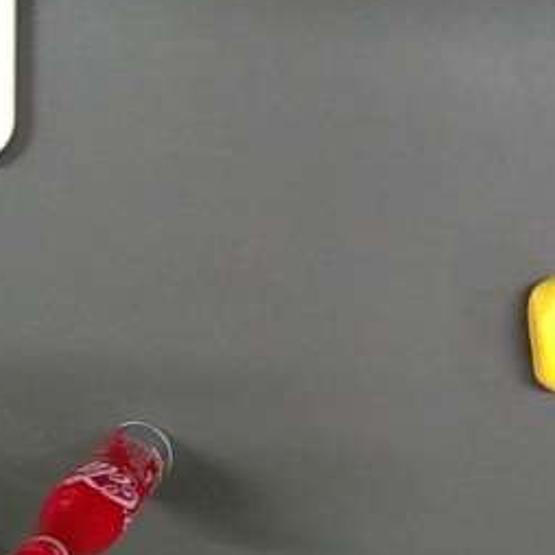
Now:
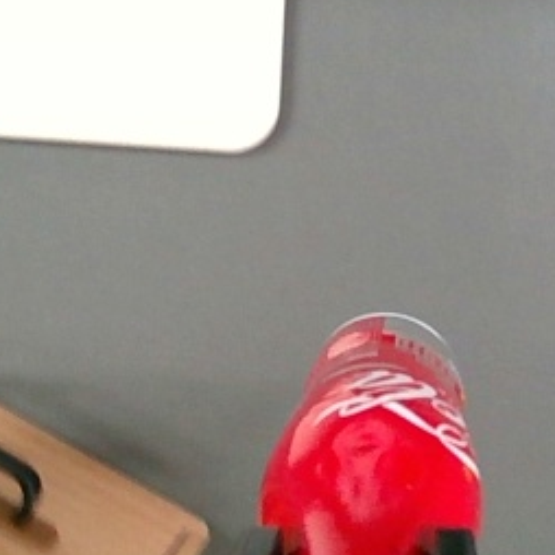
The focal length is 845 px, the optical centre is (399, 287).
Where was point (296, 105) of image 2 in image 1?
[36, 116]
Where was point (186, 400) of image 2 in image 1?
out of view
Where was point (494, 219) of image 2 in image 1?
[236, 232]
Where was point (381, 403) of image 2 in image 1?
moved
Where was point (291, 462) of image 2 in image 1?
moved
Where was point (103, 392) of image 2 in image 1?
out of view
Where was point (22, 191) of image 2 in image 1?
out of view
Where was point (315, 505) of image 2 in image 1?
moved
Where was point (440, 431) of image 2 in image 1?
moved
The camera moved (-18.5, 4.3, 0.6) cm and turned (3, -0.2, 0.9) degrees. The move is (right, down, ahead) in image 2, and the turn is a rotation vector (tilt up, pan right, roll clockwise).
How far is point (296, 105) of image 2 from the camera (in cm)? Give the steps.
In image 1: (36, 116)
Lens distortion: small
With the camera's turn undone = (36, 116) rotated by (-3, 0.2, -0.9) degrees = (40, 167)
Parallax in x = 40 - 296 = -256 px
Pixels from centre = 40 - 399 = -359 px
Depth = (focal length × move right - pixels from centre × move ahead) / parallax = (845 × (-18.5) - (-359) × 0.6) / (-256) = (-15632.5 - (-215.4)) / (-256) = -15417.1 / (-256) = 60.2 cm
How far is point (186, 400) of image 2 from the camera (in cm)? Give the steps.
In image 1: out of view, so can't triangulate
Depth ≈ 62.2 cm
